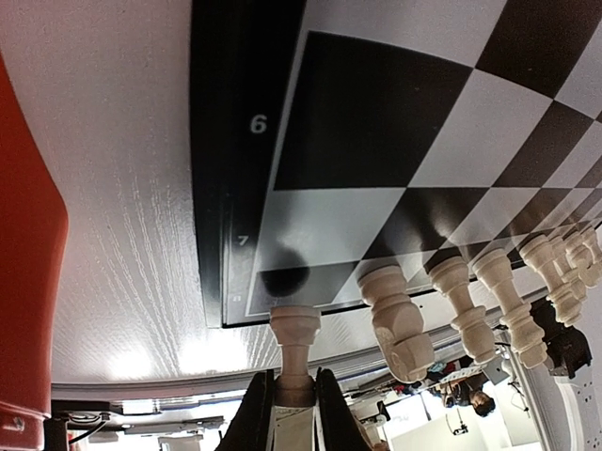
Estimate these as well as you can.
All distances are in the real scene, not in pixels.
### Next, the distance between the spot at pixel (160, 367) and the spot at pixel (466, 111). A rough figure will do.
25 centimetres

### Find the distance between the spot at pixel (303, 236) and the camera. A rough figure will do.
8 centimetres

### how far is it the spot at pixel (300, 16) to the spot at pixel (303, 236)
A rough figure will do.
5 centimetres

